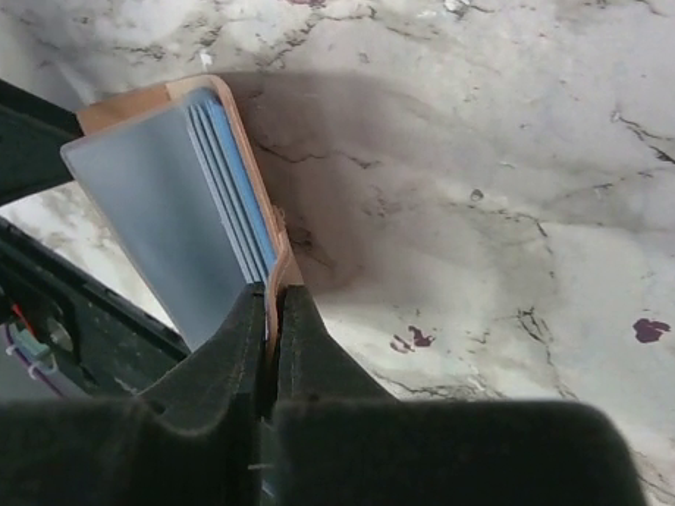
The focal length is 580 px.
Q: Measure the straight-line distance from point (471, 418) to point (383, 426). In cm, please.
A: 0.5cm
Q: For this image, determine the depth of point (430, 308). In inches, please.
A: 8.3in
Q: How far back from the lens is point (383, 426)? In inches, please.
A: 1.3in
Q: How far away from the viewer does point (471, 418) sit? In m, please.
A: 0.033m
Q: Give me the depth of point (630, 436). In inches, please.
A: 7.5in
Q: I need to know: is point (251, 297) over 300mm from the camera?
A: No
